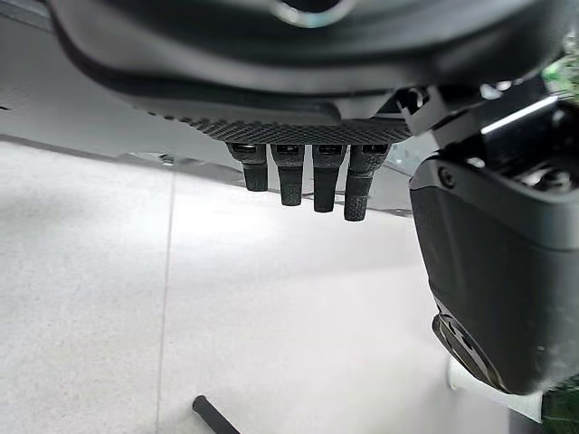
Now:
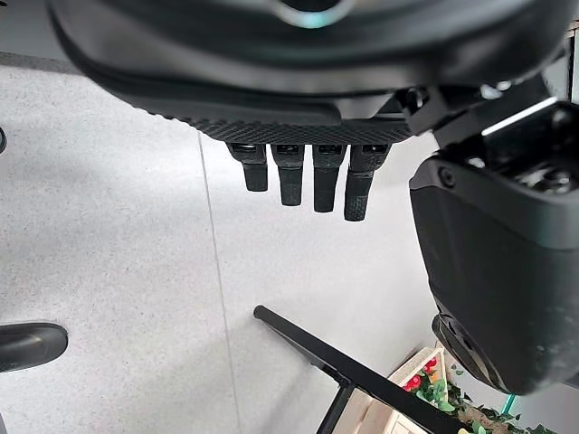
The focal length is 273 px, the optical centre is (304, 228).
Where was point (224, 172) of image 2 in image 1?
[190, 248]
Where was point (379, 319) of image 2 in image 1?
[338, 419]
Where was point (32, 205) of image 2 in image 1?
out of view
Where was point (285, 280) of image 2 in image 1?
[235, 366]
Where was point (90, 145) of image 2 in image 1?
[59, 216]
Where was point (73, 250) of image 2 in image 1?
[11, 316]
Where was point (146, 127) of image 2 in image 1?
[120, 204]
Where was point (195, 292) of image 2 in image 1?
[130, 374]
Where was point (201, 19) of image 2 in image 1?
on the gripper
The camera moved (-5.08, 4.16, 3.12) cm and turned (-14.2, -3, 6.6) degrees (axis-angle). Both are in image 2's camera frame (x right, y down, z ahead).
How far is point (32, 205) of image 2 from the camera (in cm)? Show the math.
In image 1: out of view, so can't triangulate
Depth by eye ≈ 38.3 cm
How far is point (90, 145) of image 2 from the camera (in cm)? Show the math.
In image 1: (59, 216)
Lens distortion: small
Without the rotation = (59, 216) rotated by (14.2, 3, -6.6) degrees = (74, 176)
Disparity in y = 176 - 145 = 31 px
Pixels from centre = 176 - 228 = -52 px
Depth = (focal length * move down - pixels from centre * move ahead) / disparity = (273 * 4.16 - (-52) * 3.12) / 31 = (1135.68 - (-162.24)) / 31 = 1297.92 / 31 = 41.9 cm
